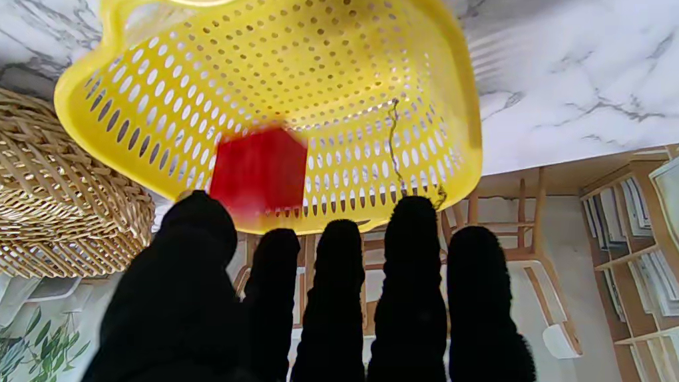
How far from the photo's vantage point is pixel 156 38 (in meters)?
0.17

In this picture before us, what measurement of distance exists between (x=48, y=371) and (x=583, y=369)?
3.204ft

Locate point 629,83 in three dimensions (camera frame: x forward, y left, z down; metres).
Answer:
(0.222, -0.167, -0.062)

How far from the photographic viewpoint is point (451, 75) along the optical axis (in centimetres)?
12.8

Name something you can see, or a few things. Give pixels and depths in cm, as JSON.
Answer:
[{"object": "red block", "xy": [259, 170], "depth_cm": 20.9}]

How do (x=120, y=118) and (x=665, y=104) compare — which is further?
(x=665, y=104)

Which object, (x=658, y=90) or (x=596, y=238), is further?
(x=596, y=238)

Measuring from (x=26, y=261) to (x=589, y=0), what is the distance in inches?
20.78

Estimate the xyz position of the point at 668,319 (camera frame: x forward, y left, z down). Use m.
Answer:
(0.540, -0.482, 0.188)

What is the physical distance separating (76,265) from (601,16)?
1.543ft

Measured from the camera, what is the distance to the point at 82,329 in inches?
28.52

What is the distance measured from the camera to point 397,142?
229 millimetres

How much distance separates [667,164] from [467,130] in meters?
0.74

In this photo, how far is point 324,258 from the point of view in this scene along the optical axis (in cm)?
13.8

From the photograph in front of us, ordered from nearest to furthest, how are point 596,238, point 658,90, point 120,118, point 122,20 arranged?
1. point 122,20
2. point 120,118
3. point 658,90
4. point 596,238

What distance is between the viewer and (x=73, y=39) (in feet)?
0.63

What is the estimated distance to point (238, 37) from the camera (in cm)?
18.8

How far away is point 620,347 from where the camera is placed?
53.6 centimetres
